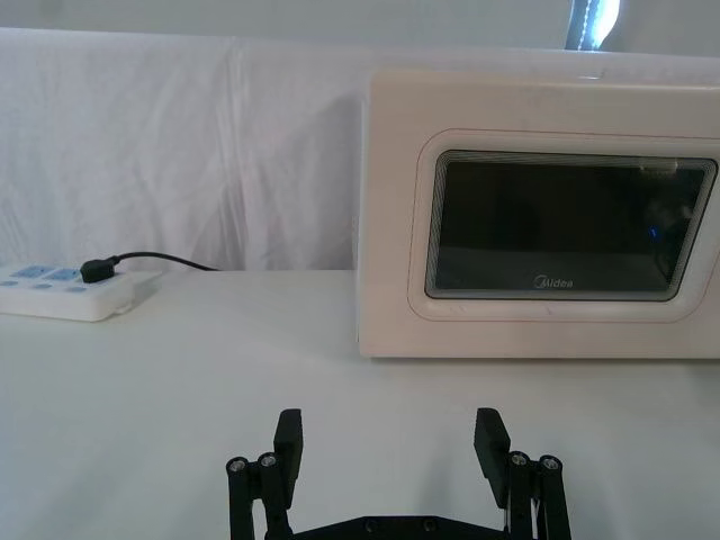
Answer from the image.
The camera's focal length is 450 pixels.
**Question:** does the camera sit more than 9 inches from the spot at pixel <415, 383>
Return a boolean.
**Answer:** True

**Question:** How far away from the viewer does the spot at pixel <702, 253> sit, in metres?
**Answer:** Maybe 0.383 metres.

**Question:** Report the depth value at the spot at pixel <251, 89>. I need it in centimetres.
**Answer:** Depth: 59.8 centimetres.

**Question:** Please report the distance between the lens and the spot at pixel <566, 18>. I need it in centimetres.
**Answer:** The camera is 83.1 centimetres from the spot at pixel <566, 18>.

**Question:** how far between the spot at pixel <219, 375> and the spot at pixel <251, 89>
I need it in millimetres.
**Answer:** Close to 394 millimetres.

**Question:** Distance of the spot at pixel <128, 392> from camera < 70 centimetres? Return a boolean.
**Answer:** True

